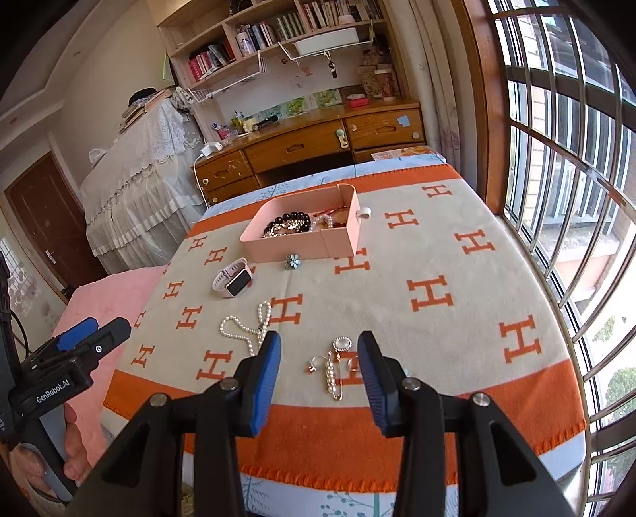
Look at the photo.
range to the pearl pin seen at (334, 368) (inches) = 9
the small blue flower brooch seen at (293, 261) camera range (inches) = 14
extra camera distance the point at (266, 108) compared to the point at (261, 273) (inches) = 37
